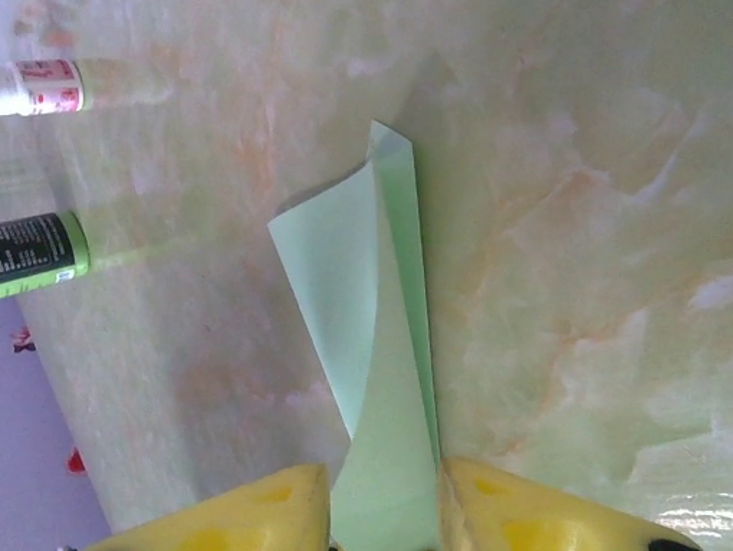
**What margin of depth does pixel x=578, y=488 have over pixel x=631, y=203?**
Around 3.1 centimeters.

**Tell me how far into the scene pixel x=620, y=143 sits, measured from the camera.**
Around 11.4 centimeters.

**Tell me the depth offset from pixel x=193, y=28 to pixel x=207, y=390.**
Around 9.4 centimeters.

